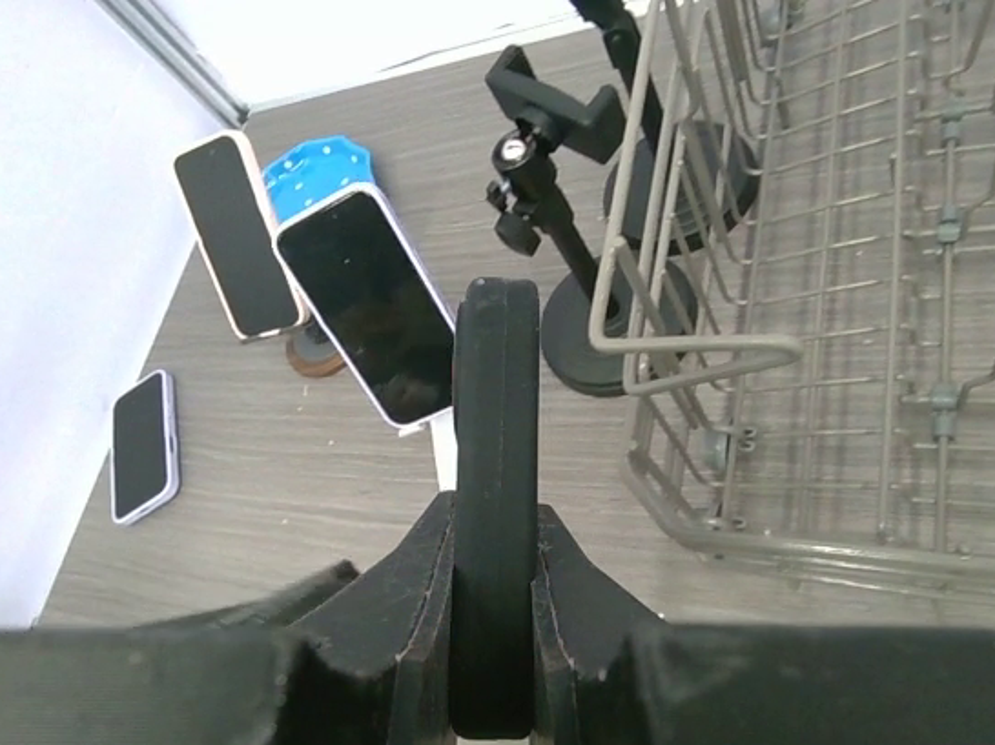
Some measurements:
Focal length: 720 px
1. Is the black phone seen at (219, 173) farther from the right or left edge of the photo?
right
2. Would rotating the camera to the right push the black phone further from the centre of view?
yes
